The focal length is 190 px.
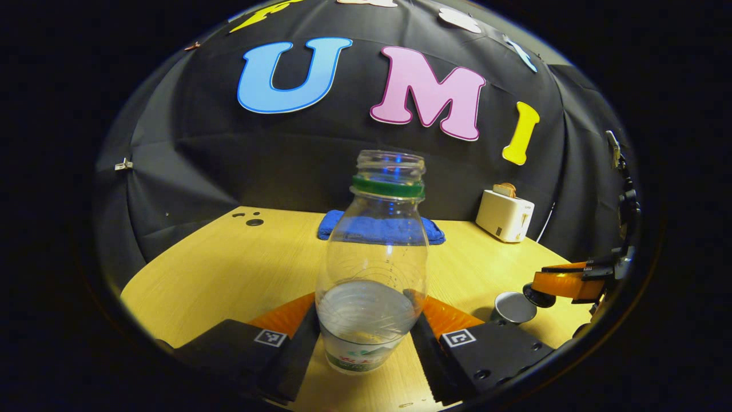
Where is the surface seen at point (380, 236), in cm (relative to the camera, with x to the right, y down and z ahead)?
(0.7, 1.6, 8.8)

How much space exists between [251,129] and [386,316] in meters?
0.553

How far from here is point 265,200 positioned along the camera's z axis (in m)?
0.511

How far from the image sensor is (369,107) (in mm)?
413

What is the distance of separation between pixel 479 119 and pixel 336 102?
450 millimetres

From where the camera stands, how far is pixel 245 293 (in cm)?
20.6

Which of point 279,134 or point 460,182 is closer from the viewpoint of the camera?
point 279,134

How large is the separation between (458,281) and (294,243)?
35.2cm

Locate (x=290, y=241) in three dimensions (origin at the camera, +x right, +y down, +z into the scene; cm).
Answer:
(-17.0, 8.6, 38.1)

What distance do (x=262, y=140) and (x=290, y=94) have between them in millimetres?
164

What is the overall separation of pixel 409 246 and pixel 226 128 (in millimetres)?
591

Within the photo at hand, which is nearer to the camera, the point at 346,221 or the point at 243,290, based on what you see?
the point at 346,221

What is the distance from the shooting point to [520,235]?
45.2cm

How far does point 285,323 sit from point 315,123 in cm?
47.5

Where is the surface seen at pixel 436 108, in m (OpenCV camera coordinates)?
(0.201, -0.322, 0.424)

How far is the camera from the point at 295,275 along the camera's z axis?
276 millimetres

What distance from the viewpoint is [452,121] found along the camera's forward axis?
0.445 metres

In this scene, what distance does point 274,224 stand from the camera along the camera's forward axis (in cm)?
44.8

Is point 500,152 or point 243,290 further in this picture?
point 500,152

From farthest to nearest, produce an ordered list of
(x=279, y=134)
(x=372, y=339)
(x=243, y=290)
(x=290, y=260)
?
(x=279, y=134) → (x=290, y=260) → (x=243, y=290) → (x=372, y=339)

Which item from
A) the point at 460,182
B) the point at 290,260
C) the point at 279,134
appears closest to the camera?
the point at 290,260

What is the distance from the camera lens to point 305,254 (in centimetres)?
34.1

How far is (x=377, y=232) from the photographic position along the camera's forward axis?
89mm
